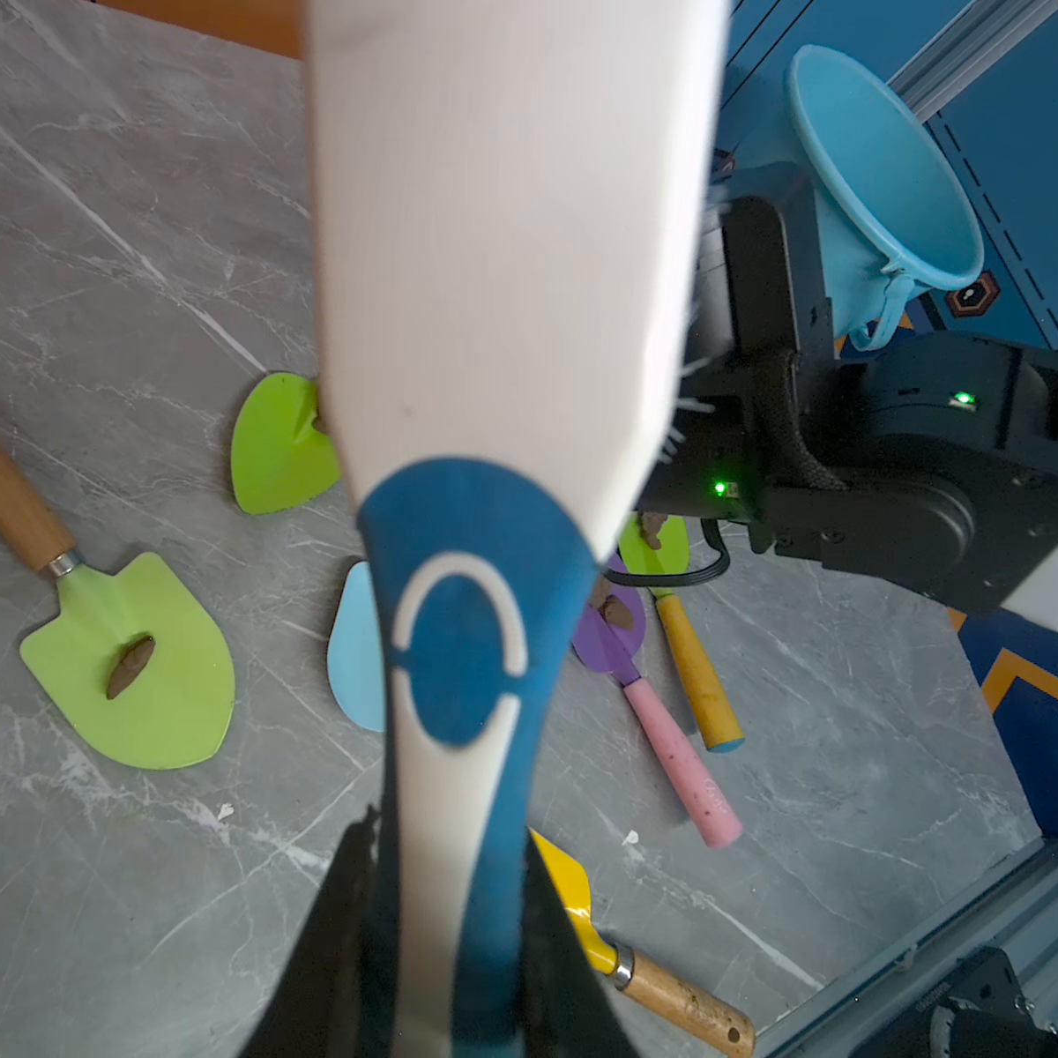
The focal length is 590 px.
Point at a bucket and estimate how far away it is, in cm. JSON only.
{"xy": [897, 170], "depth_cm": 51.5}
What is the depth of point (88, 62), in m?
0.395
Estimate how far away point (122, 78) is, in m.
0.401
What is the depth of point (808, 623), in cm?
51.4
